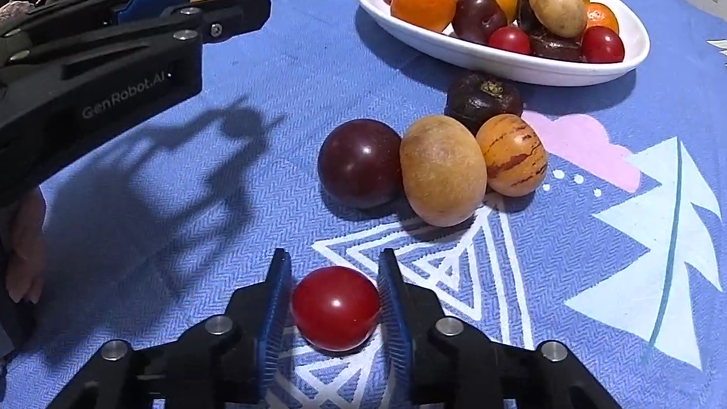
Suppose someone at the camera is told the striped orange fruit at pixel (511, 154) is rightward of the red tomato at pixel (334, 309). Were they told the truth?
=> yes
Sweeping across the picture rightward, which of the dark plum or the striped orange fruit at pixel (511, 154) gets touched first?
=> the dark plum
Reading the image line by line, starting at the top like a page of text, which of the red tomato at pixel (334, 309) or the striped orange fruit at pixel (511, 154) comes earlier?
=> the striped orange fruit
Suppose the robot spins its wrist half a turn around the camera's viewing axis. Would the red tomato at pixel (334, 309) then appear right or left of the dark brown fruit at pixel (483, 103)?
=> right
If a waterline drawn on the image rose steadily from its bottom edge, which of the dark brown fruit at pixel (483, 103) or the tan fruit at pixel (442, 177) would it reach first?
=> the tan fruit
